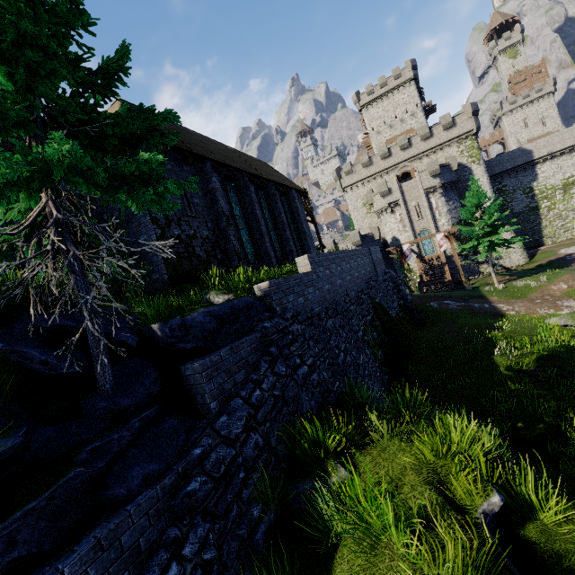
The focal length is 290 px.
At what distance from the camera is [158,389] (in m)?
5.07

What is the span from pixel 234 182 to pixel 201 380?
1303 cm

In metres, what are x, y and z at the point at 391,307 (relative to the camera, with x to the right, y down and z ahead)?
(6.51, 1.27, 18.03)

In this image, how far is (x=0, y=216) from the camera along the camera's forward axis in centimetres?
572

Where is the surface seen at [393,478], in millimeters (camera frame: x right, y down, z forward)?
(1604, 2900, 4367)

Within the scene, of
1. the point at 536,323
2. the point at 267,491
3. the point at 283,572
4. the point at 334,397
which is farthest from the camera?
the point at 536,323

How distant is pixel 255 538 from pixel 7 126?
23.6ft

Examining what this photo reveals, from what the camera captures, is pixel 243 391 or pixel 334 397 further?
pixel 334 397

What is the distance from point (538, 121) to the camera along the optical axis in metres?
68.8

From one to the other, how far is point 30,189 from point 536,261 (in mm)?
48255

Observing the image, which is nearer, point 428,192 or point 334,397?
point 334,397

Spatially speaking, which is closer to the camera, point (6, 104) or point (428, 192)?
point (6, 104)

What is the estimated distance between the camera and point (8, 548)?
2809 mm

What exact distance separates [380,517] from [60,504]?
12.2ft

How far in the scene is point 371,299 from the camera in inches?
609

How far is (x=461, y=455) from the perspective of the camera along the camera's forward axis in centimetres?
409

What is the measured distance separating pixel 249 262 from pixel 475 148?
42.6m

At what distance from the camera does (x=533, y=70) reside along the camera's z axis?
224ft

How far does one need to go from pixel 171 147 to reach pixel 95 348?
33.1ft

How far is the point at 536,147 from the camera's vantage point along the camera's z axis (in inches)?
1704

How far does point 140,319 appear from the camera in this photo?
234 inches

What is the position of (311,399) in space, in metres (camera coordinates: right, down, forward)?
(0.59, 2.79, 7.17)

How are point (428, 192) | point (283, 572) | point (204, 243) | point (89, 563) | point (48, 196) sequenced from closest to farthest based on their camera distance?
point (89, 563)
point (283, 572)
point (48, 196)
point (204, 243)
point (428, 192)
